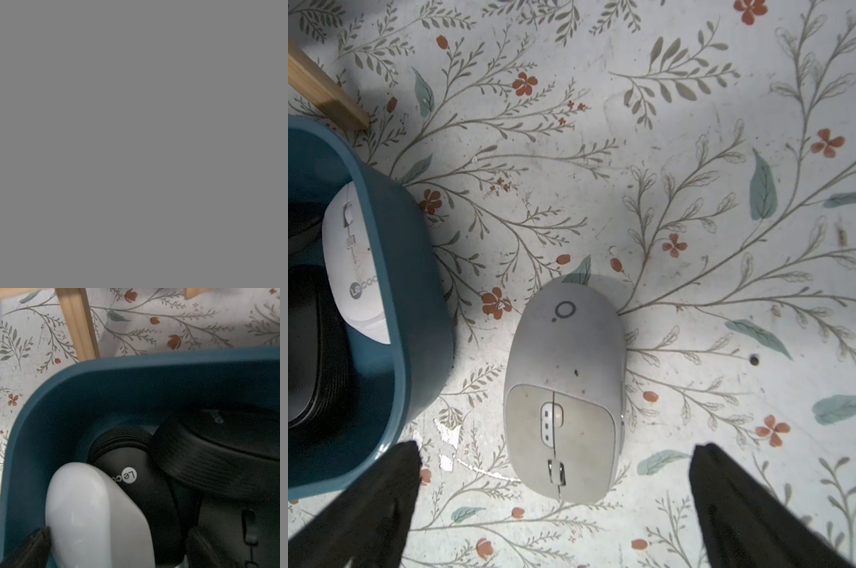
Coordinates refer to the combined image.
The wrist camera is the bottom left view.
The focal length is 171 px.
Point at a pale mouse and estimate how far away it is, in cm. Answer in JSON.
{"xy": [99, 524], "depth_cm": 8.0}
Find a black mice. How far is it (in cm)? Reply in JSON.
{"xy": [149, 490], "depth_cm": 10.4}
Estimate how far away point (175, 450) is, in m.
0.084
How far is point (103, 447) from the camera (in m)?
0.115
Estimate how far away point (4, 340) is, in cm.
17.4
